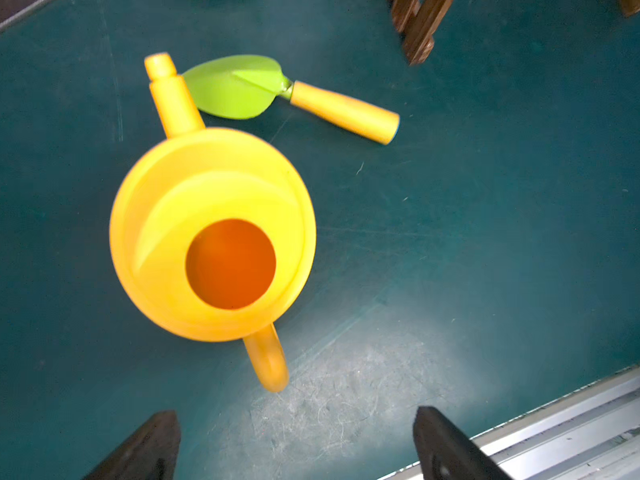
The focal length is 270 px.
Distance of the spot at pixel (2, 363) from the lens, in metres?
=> 0.190 metres
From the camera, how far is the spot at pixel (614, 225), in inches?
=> 12.5 inches
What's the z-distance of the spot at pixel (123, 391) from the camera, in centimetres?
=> 20.3 centimetres
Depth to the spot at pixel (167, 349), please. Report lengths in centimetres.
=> 21.3 centimetres
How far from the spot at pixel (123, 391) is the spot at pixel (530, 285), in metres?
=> 0.388 metres
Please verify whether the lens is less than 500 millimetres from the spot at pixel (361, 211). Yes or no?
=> yes
